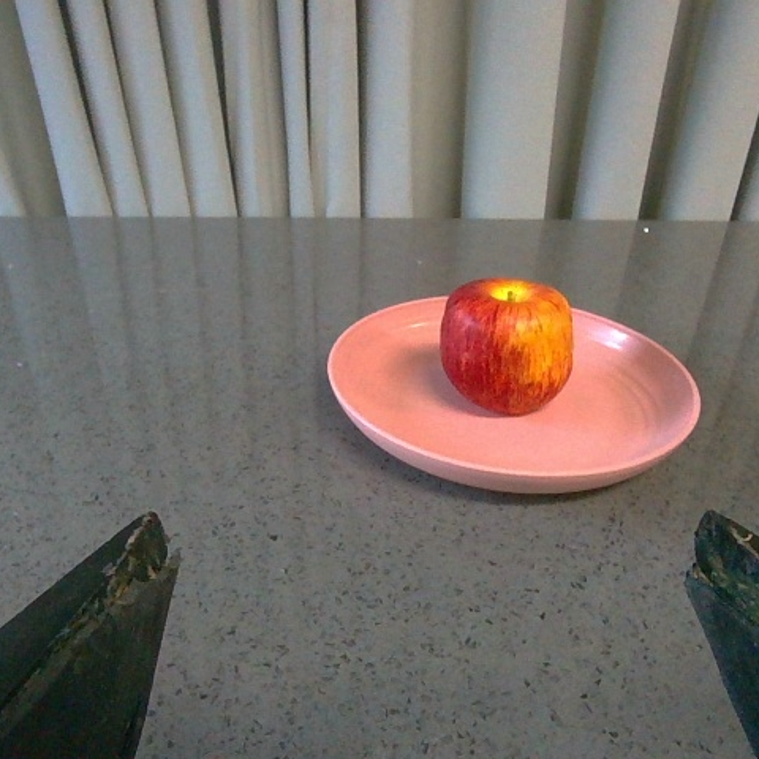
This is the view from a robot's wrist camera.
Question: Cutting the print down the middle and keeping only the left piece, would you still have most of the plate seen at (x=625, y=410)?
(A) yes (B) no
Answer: B

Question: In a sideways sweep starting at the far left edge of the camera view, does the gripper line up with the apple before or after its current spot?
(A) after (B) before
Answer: A

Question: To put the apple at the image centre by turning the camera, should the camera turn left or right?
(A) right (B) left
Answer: A

